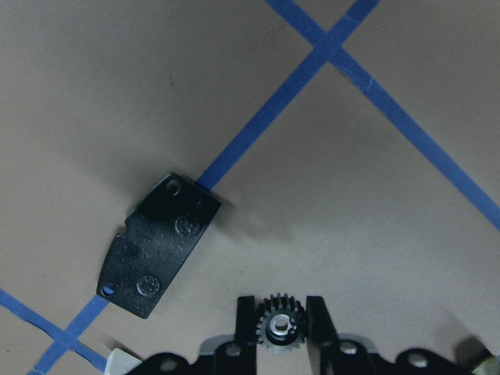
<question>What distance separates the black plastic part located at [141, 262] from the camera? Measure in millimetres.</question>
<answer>193</answer>
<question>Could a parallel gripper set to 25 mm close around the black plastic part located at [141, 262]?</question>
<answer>No.</answer>
